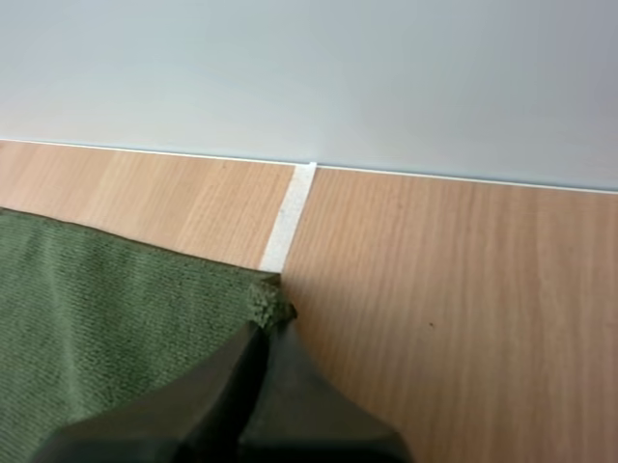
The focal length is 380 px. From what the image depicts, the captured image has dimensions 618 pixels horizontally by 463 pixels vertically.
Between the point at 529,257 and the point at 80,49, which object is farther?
the point at 80,49

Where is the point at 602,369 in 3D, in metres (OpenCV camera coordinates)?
(0.096, 0.045, 0.123)

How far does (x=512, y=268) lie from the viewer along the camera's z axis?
5.67 inches

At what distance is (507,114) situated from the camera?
13.3 cm

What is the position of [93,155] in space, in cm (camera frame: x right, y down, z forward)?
(-15.2, -5.5, 25.6)

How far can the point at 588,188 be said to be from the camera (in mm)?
149

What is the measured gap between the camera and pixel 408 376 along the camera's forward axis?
5.50 inches

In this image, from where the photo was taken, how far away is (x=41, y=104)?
0.226m

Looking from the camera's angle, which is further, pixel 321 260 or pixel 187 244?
pixel 187 244

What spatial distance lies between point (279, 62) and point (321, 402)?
0.123 meters

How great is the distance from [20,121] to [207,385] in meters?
0.287

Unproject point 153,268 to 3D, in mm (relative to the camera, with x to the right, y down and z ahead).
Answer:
(-85, 18, 197)

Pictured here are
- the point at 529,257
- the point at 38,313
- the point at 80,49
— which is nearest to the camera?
the point at 529,257

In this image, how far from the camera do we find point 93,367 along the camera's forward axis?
0.183 m

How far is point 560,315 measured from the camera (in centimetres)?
13.2

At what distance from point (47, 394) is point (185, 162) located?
142 millimetres

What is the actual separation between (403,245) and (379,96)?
6.2 centimetres

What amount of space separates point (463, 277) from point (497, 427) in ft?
0.176

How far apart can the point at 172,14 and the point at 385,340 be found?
0.146 meters

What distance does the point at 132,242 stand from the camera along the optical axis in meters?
0.210

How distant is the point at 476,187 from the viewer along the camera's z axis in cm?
16.1

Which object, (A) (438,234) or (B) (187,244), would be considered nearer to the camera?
(A) (438,234)

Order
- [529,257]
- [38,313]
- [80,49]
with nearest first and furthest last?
[529,257] → [80,49] → [38,313]
